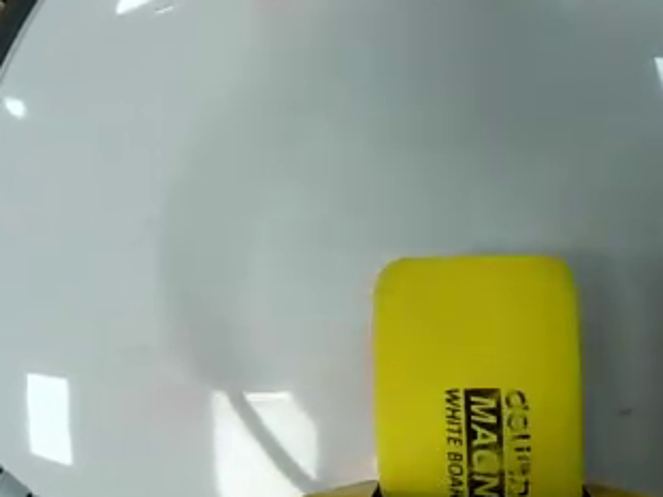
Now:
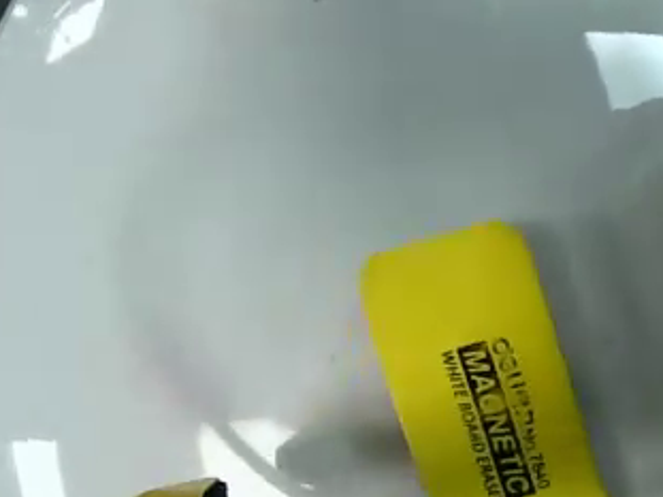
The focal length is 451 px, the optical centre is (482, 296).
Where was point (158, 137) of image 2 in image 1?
[192, 109]
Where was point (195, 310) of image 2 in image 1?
[200, 295]
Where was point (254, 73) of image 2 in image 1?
[299, 55]
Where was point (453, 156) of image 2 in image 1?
[494, 173]
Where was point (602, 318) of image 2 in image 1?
[629, 375]
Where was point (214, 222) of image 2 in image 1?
[233, 207]
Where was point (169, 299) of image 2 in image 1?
[177, 279]
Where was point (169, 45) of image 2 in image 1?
[219, 16]
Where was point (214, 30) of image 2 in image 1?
[266, 6]
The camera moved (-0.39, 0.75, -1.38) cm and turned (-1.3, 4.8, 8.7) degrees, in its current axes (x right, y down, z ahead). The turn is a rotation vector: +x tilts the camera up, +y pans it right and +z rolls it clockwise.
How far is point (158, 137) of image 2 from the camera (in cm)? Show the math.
In image 1: (192, 109)
Lens distortion: too large to triangulate
Depth by eye ≈ 15.2 cm
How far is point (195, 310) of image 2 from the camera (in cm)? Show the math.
In image 1: (200, 295)
Lens distortion: too large to triangulate
Depth by eye ≈ 14.3 cm
